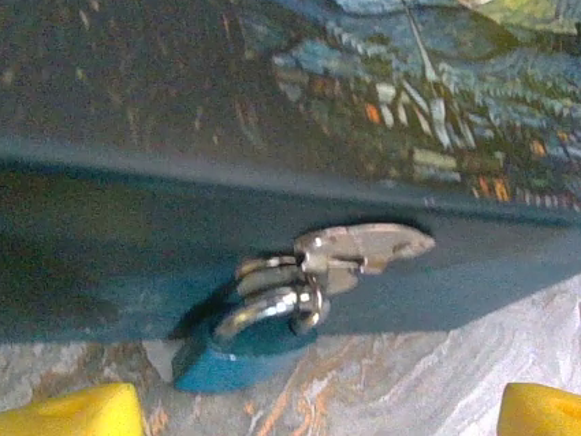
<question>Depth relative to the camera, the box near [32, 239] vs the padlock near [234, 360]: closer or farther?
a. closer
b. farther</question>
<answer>a</answer>
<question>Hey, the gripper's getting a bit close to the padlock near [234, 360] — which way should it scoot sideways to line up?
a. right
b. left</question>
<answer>b</answer>
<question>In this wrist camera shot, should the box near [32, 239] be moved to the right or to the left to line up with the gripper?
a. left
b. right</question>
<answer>b</answer>
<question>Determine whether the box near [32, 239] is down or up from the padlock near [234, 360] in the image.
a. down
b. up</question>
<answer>b</answer>
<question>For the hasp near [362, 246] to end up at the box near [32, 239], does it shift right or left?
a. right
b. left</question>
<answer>b</answer>
